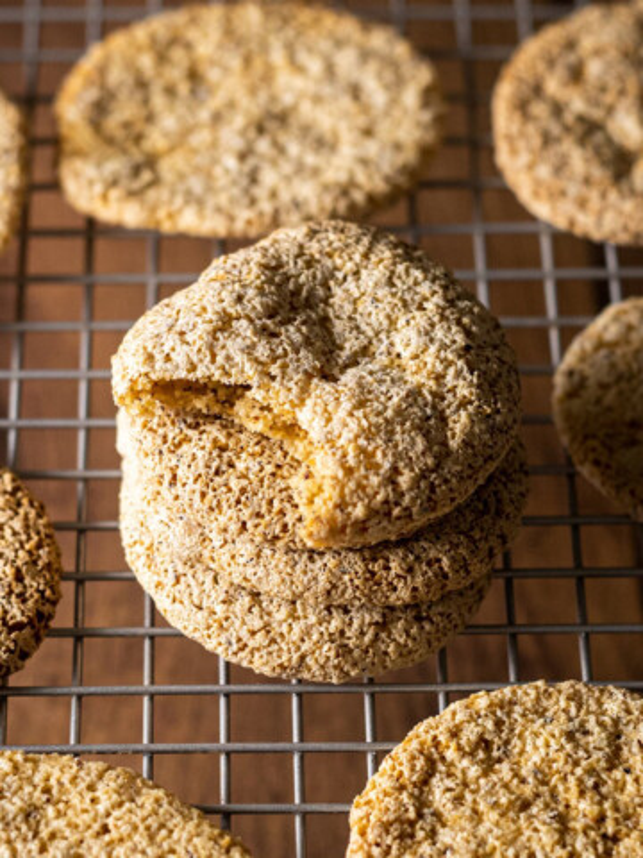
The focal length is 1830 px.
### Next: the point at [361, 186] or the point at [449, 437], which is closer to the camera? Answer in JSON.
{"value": "point at [449, 437]"}

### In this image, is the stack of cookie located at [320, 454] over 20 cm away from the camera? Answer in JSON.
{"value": true}

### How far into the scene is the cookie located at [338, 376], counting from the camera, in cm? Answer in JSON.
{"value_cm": 31.5}

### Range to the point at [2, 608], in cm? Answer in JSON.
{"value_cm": 32.7}

